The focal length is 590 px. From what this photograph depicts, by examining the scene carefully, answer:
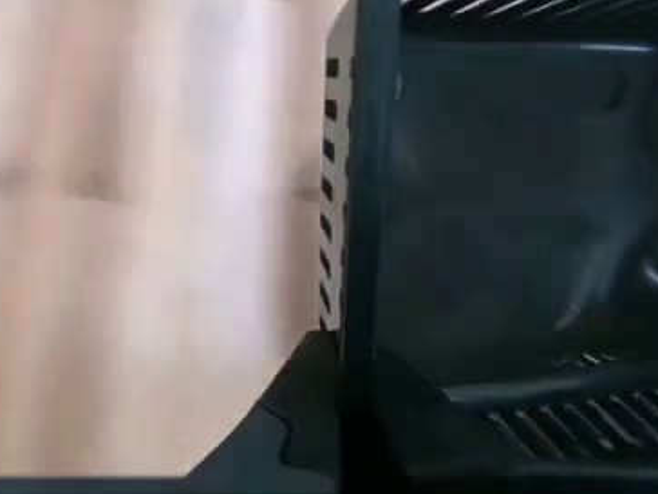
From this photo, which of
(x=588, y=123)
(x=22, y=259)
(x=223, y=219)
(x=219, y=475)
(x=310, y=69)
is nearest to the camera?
(x=219, y=475)

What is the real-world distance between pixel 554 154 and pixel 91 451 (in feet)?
0.895

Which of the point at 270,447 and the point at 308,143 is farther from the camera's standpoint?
the point at 308,143

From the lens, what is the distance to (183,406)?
0.333 metres

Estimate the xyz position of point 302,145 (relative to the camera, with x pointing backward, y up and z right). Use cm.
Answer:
(-41.7, 7.2, -2.0)

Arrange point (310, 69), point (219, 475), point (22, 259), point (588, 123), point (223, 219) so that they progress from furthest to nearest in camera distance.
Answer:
1. point (310, 69)
2. point (223, 219)
3. point (22, 259)
4. point (588, 123)
5. point (219, 475)

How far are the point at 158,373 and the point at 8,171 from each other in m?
0.149

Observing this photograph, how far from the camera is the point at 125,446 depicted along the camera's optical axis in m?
0.313

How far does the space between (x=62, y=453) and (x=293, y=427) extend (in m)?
0.286

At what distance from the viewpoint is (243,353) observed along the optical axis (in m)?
0.357

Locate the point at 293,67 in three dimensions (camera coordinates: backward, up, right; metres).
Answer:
(-0.435, 0.132, -0.027)

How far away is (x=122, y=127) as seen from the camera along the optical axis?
0.366 m

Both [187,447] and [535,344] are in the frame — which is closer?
[535,344]

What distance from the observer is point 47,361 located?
1.012 feet

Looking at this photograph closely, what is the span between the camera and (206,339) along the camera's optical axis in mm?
349

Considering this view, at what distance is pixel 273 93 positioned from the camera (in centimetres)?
42.1

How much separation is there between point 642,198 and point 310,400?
247mm

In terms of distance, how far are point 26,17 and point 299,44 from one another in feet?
0.628

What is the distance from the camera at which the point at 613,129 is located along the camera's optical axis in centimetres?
26.2

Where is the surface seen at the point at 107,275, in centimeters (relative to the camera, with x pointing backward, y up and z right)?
(-33.5, -1.7, -13.2)

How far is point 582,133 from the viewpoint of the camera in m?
0.258

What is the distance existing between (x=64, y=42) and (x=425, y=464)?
38.8cm

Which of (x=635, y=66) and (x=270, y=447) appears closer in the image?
(x=270, y=447)
